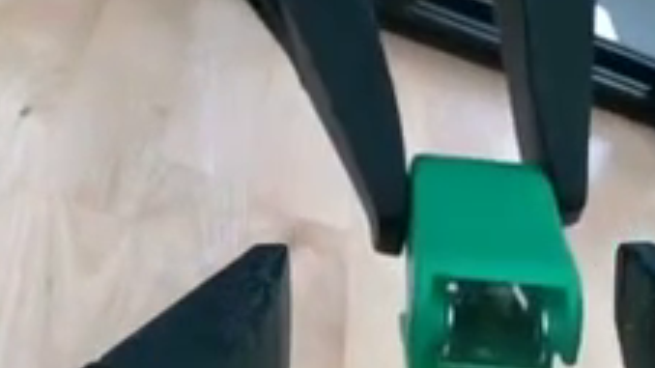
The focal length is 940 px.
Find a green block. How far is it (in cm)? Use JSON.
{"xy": [494, 285], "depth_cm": 9.7}
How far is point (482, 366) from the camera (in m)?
0.097
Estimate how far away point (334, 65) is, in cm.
12.3
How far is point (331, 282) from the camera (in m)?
0.401
